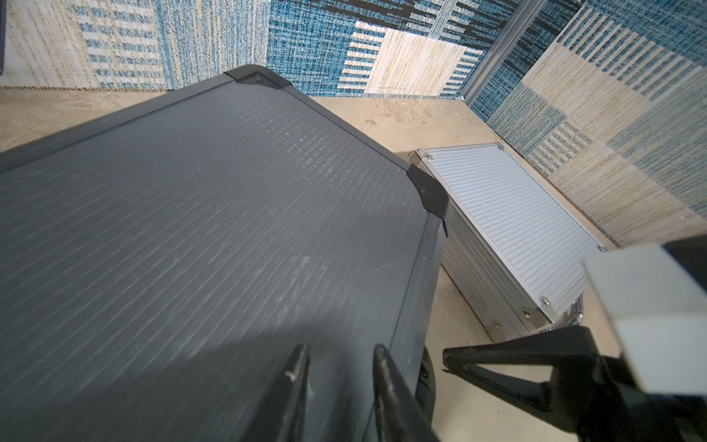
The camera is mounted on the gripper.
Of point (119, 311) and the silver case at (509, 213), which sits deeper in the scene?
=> The silver case at (509, 213).
